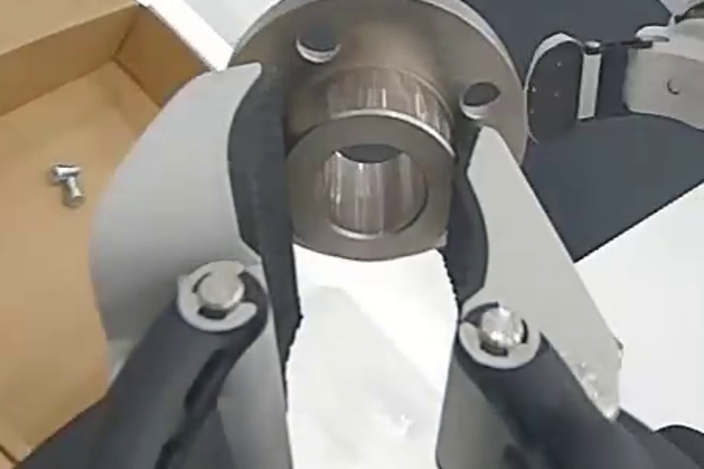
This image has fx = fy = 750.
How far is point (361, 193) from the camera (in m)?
0.144
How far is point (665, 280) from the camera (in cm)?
282.4
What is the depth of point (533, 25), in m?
1.220
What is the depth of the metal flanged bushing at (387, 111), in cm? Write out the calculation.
True size ≈ 4.4 cm
Endpoints: (287, 145), (513, 69)
Size in pixels = √((513 - 287)² + (145 - 69)²) = 238 px
Distance from the camera = focal length · true size / size in pixels = 750 · 4.4 / 238 = 13.9 cm
